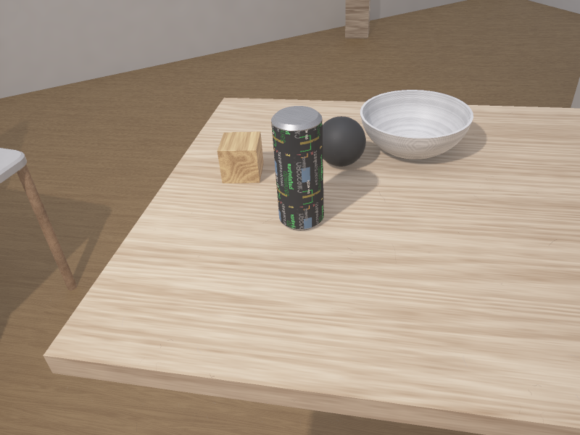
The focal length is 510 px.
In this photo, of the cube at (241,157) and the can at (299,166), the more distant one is the cube.
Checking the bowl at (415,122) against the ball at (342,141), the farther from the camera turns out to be the bowl.
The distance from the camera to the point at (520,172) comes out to 66.3 cm.
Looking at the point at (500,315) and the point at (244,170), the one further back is the point at (244,170).
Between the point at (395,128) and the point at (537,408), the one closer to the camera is the point at (537,408).
